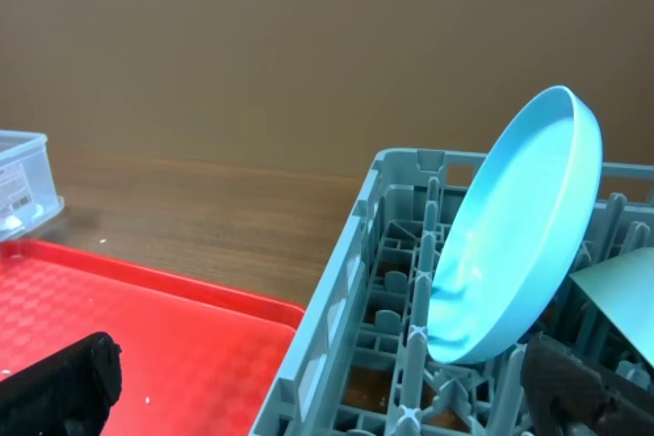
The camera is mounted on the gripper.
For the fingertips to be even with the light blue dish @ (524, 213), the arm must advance 193 millimetres.
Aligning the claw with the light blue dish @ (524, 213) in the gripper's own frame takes 140 millimetres right and 60 millimetres down.
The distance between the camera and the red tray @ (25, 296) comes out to 409 millimetres.
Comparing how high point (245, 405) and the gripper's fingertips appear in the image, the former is lower.
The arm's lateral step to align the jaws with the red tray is 287 millimetres left.
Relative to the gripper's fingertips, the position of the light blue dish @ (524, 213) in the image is higher.
